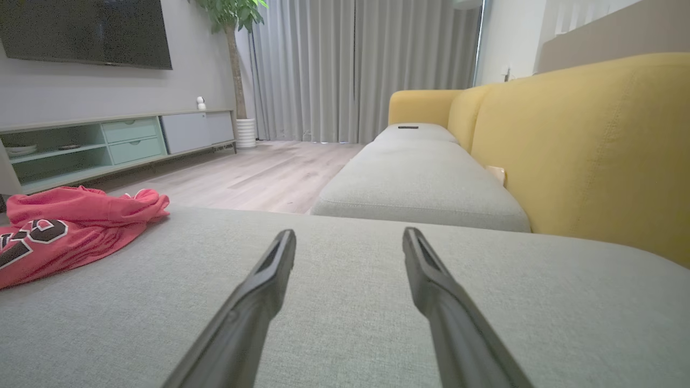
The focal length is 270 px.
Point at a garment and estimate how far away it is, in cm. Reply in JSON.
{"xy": [70, 229], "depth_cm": 34.6}
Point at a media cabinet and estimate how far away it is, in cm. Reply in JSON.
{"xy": [108, 142], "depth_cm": 180.2}
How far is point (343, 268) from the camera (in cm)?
33.1
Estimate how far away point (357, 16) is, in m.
3.283
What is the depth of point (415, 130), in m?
1.930
